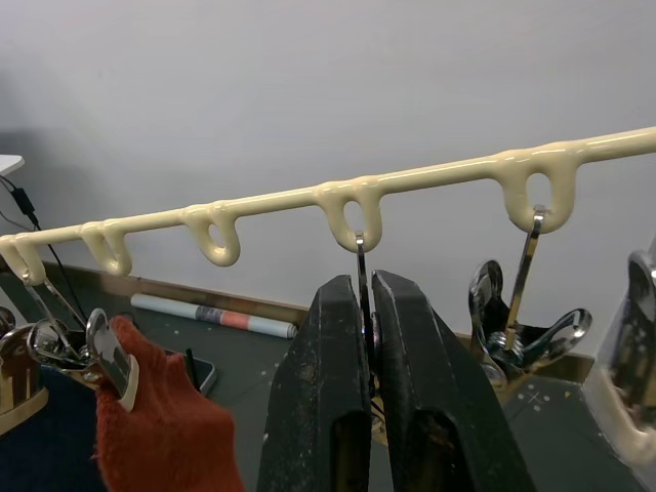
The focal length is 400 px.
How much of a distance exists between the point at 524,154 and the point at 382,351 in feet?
0.206

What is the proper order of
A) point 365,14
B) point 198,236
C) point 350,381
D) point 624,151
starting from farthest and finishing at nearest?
point 365,14, point 198,236, point 624,151, point 350,381

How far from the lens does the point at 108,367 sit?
0.462 ft

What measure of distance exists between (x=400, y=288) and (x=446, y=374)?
2.5 centimetres

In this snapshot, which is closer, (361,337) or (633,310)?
(361,337)

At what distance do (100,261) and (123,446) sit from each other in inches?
2.65

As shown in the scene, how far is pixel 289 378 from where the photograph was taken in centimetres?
6.7

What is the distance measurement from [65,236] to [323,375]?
12.4 cm

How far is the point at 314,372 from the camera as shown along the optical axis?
2.60 inches

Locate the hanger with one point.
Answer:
(338,190)

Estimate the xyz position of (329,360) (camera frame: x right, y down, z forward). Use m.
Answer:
(0.000, 0.020, 0.067)

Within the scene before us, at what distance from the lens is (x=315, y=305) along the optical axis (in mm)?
82

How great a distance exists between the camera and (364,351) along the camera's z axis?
70 mm

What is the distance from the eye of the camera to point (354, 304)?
0.080 m

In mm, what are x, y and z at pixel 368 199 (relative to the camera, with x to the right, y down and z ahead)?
(11, -11, 106)

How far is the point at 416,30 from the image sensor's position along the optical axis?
2.269ft

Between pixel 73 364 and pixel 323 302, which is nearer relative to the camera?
pixel 323 302

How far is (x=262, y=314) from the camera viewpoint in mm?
1228
